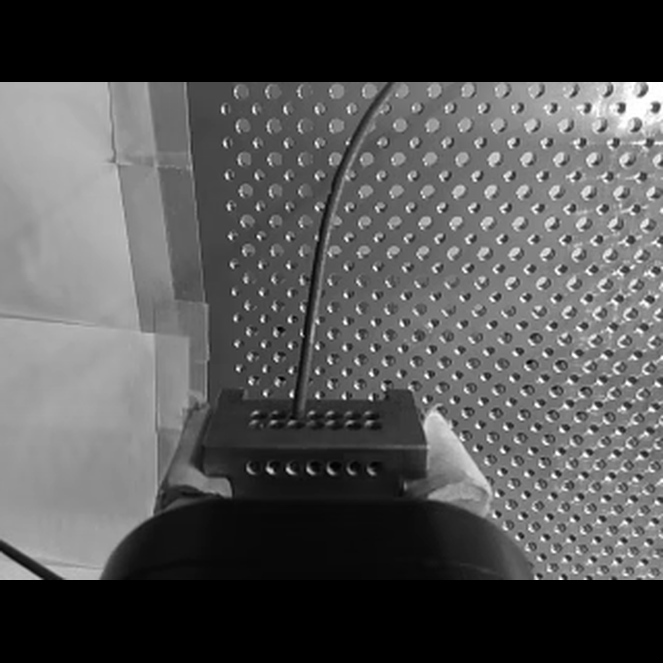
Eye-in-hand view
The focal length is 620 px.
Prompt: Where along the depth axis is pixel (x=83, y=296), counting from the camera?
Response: Looks like 45.0 centimeters.

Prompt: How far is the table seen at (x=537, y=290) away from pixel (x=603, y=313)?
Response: Best guess: 4.8 centimeters.

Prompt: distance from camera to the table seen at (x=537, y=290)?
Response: About 43.2 centimeters from the camera.

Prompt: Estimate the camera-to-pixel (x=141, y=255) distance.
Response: Roughly 43.5 centimeters from the viewpoint.

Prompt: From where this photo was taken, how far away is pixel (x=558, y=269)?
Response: Depth: 42.6 centimeters.

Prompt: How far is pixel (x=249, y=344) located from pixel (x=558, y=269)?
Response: About 22.0 centimeters, straight-line.

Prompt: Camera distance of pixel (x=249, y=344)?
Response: The depth is 45.6 centimeters.

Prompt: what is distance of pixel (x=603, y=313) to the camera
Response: 43.6 centimeters from the camera.

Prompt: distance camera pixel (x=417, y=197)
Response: Close to 41.2 centimeters.

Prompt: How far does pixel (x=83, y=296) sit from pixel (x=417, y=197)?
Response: Estimated: 24.8 centimeters.

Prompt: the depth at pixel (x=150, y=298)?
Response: The depth is 44.7 centimeters.

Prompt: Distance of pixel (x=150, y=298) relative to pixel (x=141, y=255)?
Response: Looks like 3.2 centimeters.

